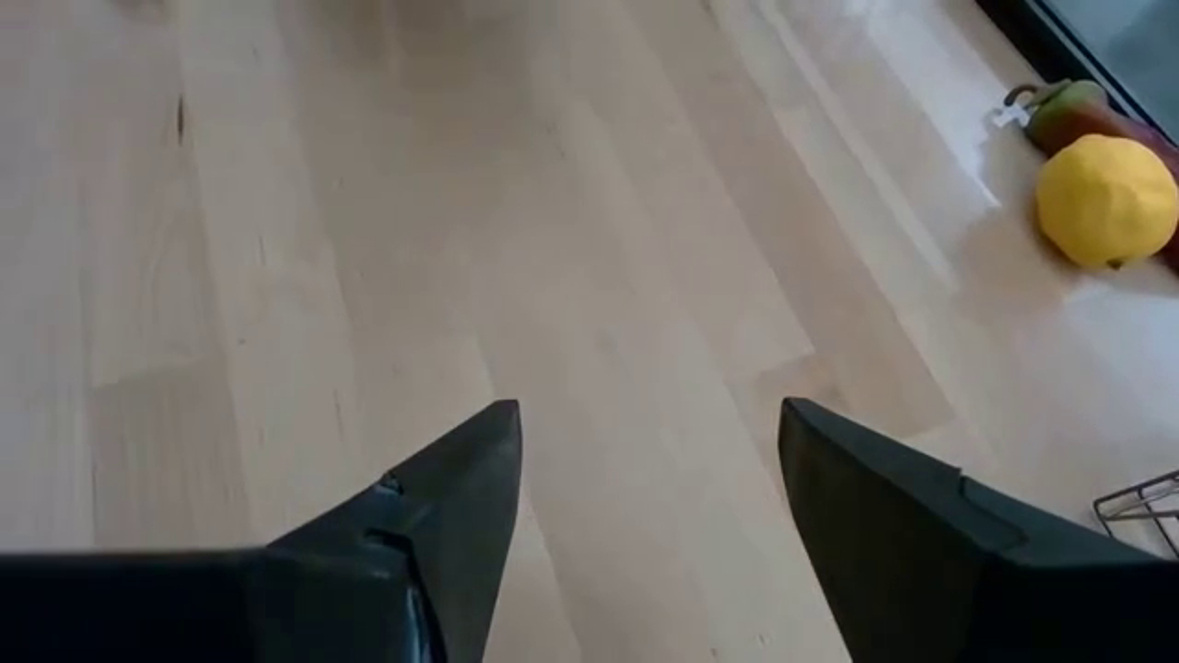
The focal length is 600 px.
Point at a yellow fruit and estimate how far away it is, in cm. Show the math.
Position in the image: (1108, 192)
Edge pixels: (1107, 137), (1107, 266)
Size in pixels = 266 - 137 = 129 px
True size ~ 6.3 cm
Distance = focal length * true size / size in pixels = 600 * 6.3 / 129 = 29.3 cm
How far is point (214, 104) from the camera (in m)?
0.278
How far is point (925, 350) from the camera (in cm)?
27.1
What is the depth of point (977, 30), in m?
0.381
